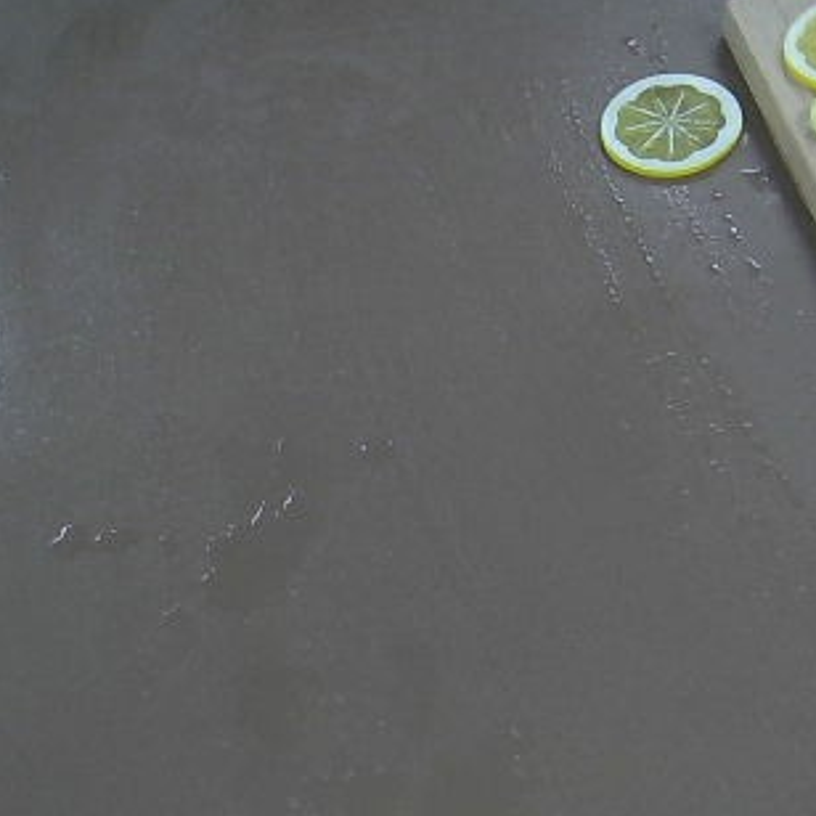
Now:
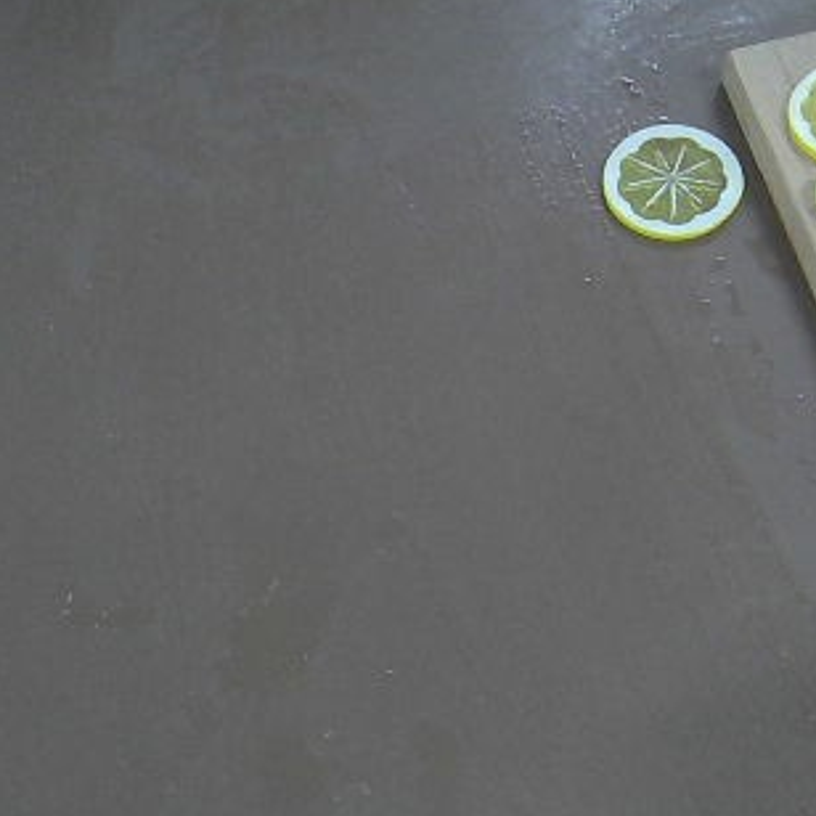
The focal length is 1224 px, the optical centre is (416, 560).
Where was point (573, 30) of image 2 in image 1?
[576, 0]
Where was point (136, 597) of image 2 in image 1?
[127, 522]
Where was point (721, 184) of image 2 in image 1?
[720, 123]
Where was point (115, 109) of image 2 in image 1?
[139, 98]
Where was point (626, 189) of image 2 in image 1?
[624, 133]
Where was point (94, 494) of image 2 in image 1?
[94, 431]
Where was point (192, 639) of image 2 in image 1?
[177, 560]
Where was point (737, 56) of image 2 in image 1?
[734, 4]
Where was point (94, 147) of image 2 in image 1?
[117, 131]
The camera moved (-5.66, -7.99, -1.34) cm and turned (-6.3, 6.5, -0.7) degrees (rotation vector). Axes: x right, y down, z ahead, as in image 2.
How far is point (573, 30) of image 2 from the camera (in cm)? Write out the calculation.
Same point in image 1: (576, 0)
Lens distortion: small
Corrected for the turn = (576, 0) rotated by (6.3, -6.5, 0.7) degrees = (449, -165)
Disparity in y = -165 - 30 = -195 px
Pixels from centre = -165 - 560 = -725 px
Depth = (focal length * move down - pixels from centre * move ahead) / disparity = (1224 * (-7.99) - (-725) * (-1.34)) / (-195) = (-9779.76 - 971.5) / (-195) = -10751.26 / (-195) = 55.1 cm
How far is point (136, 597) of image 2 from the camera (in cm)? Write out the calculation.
Same point in image 1: (127, 522)
Lens distortion: small
Corrected for the turn = (127, 522) rotated by (6.3, -6.5, 0.7) degrees = (-27, 378)
Disparity in y = 378 - 597 = -219 px
Pixels from centre = 378 - 560 = -182 px
Depth = (focal length * move down - pixels from centre * move ahead) / disparity = (1224 * (-7.99) - (-182) * (-1.34)) / (-219) = (-9779.76 - 243.88) / (-219) = -10023.64 / (-219) = 45.8 cm
